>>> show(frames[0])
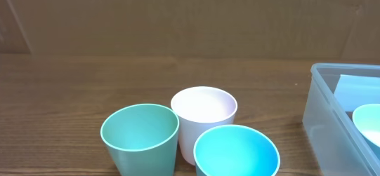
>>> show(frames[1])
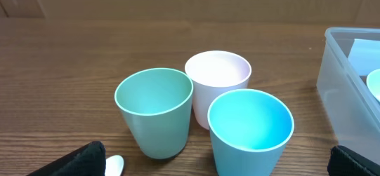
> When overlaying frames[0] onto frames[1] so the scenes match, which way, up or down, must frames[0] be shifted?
up
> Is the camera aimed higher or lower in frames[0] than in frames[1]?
higher
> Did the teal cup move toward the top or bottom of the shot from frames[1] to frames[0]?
bottom
